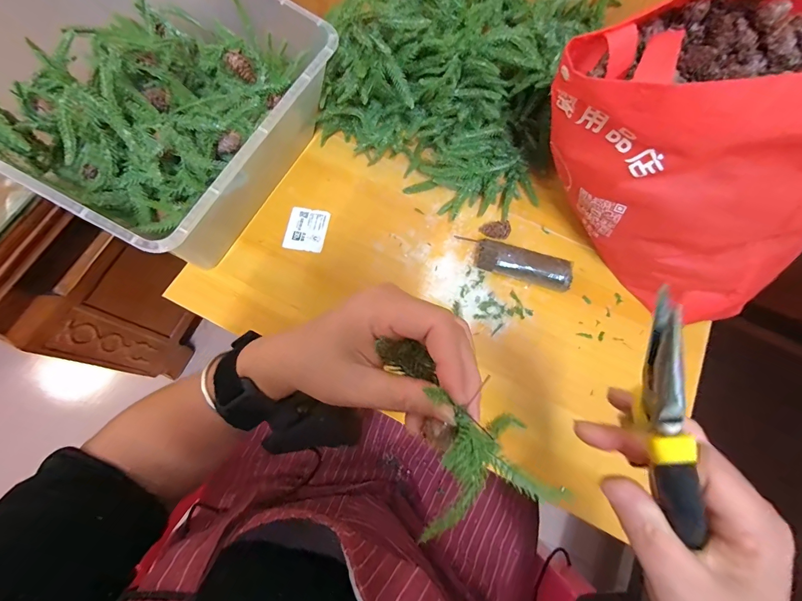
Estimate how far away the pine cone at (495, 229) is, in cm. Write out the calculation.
Endpoints: (478, 230), (511, 229)
Actual size: about 4.1 cm
Size in the image = sqrt((511 - 478)^2 + (230 - 229)^2) = 33 px
Focal length: about 360 px
Depth = focal length * actual size / size in the image = 360 * 4.1 / 33 = 44.7 cm
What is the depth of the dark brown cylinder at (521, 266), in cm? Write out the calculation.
Endpoints: (455, 237), (572, 270)
Actual size: about 14.7 cm
Size in the image = sqrt((572 - 455)^2 + (270 - 237)^2) = 122 px
Depth = focal length * actual size / size in the image = 360 * 14.7 / 122 = 43.4 cm
